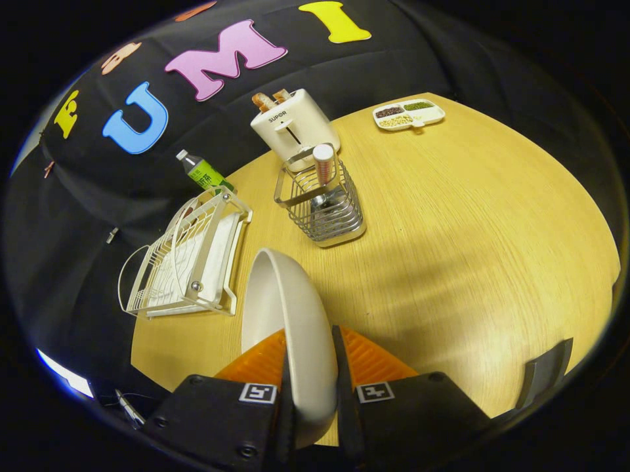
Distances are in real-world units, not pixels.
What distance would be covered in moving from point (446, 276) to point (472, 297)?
3.7cm

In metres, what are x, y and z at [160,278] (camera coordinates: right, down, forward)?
(-0.456, 0.139, 0.503)

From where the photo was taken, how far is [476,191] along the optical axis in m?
0.208

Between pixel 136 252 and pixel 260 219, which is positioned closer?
pixel 260 219

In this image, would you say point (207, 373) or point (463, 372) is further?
point (207, 373)

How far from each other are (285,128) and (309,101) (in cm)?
8.7

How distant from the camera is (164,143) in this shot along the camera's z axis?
60.3cm

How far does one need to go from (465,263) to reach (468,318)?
0.206ft

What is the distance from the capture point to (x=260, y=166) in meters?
0.586

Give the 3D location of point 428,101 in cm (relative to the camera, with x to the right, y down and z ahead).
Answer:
(25.3, -35.2, 34.0)

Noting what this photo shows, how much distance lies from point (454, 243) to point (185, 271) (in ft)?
1.720

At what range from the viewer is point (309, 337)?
3.64 inches

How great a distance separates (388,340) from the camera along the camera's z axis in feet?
0.556

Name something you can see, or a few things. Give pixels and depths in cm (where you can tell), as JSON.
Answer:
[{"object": "white toaster", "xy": [293, 125], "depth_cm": 33.2}, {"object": "dish rack", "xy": [187, 255], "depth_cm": 47.8}, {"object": "plate", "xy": [293, 328], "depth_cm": 9.4}, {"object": "table", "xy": [482, 262], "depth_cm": 16.3}, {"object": "basket", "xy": [328, 209]}, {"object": "small divided tray", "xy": [409, 114], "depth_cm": 34.0}]

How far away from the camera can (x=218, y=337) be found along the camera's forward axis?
0.281 m

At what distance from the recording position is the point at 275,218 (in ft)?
1.256

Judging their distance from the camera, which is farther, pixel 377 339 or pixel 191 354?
pixel 191 354

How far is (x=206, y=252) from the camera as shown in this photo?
0.284 m
